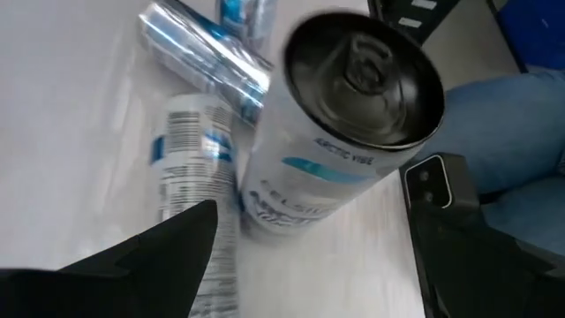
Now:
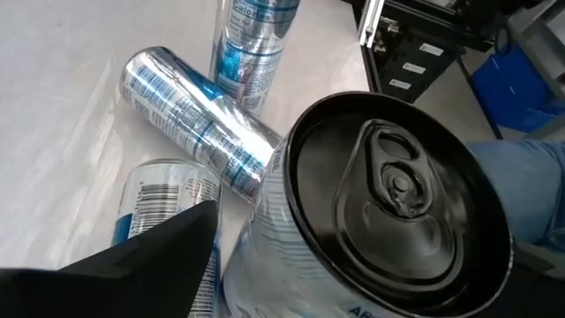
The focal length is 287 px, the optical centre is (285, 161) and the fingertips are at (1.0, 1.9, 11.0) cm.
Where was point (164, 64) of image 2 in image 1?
[174, 12]
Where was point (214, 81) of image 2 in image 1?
[220, 24]
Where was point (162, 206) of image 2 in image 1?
[187, 127]
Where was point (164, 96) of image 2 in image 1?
[176, 41]
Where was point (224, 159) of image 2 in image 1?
[234, 93]
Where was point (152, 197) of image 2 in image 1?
[178, 121]
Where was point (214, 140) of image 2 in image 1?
[223, 77]
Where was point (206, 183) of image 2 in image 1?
[219, 109]
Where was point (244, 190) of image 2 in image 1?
[252, 119]
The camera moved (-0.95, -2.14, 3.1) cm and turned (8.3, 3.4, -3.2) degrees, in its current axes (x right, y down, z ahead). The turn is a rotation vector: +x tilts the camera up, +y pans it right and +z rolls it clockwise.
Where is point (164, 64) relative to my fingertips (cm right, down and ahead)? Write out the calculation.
Match in image 1: (174, 12)
Lens distortion: small, but there's too little parallax to triangulate reliably
Estimated depth ≈ 19.9 cm
Right of the camera = (x - centre x) · depth / focal length = (164 - 285) · 19.9 / 287 = -8.4 cm
Down from the camera = (y - centre y) · depth / focal length = (64 - 161) · 19.9 / 287 = -6.7 cm
From the fingertips = (right, down, depth) - fingertips = (-8.4, -6.7, 19.9) - (1.0, 1.9, 11.0) = (-9.4, -8.6, 8.9) cm
Between the fingers? no
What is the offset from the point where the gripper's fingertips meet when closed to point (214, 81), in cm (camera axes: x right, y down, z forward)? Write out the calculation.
Match in image 1: (220, 24)
Lens distortion: small, but there's too little parallax to triangulate reliably
Estimated depth ≈ 23.2 cm
Right of the camera = (x - centre x) · depth / focal length = (214 - 285) · 23.2 / 287 = -5.7 cm
Down from the camera = (y - centre y) · depth / focal length = (81 - 161) · 23.2 / 287 = -6.5 cm
From the fingertips = (right, down, depth) - fingertips = (-5.7, -6.5, 23.2) - (1.0, 1.9, 11.0) = (-6.7, -8.4, 12.2) cm
Between the fingers? no
